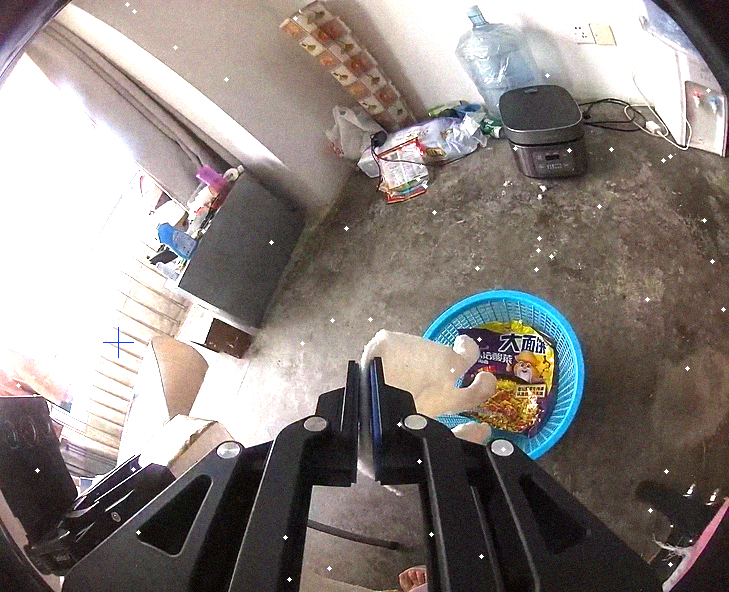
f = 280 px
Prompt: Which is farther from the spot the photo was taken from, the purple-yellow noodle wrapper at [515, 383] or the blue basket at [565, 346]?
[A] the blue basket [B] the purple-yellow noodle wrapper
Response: [B] the purple-yellow noodle wrapper

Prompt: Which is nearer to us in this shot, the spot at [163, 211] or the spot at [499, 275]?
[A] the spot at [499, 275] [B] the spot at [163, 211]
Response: [A] the spot at [499, 275]

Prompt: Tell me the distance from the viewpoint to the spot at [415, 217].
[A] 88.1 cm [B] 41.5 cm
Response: [A] 88.1 cm

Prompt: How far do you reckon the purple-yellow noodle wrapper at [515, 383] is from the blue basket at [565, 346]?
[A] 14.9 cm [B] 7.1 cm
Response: [A] 14.9 cm

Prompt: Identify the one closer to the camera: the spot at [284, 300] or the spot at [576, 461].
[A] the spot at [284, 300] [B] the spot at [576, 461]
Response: [B] the spot at [576, 461]

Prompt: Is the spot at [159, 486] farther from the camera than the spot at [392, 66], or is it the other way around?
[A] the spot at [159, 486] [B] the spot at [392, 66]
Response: [B] the spot at [392, 66]

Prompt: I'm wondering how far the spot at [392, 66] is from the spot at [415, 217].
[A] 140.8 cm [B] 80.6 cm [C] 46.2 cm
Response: [B] 80.6 cm

